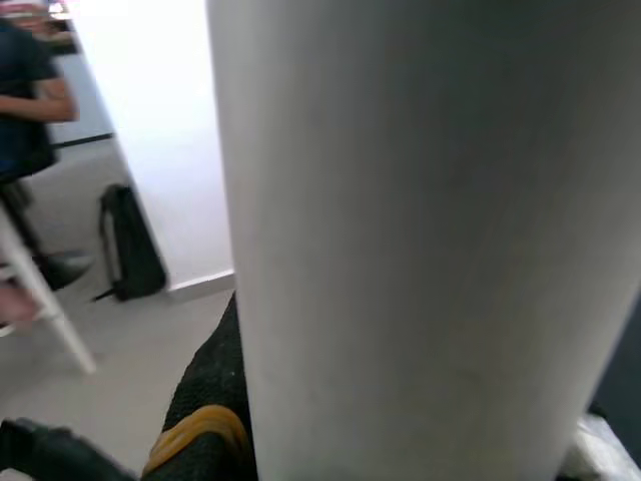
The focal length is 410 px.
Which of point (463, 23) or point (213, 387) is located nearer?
point (463, 23)

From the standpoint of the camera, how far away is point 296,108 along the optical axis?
52 mm

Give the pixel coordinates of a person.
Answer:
(31, 99)

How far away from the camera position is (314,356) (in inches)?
2.36

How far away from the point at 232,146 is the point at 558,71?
4.4 cm

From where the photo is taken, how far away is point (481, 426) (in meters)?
0.061

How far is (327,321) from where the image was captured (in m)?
0.058

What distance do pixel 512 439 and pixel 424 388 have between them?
0.018 metres

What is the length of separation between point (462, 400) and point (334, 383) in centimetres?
1.9

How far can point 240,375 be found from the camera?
0.228ft

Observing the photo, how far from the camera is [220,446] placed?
6.0 centimetres

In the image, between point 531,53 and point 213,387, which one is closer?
point 531,53

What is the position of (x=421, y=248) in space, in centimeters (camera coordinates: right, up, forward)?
(1.3, -0.2, 5.2)

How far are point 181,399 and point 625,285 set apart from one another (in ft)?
0.222

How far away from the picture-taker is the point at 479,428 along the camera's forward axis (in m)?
0.062

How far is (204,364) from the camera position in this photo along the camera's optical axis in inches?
2.70

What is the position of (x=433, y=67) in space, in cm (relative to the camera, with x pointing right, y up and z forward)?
(1.3, 2.0, 4.7)
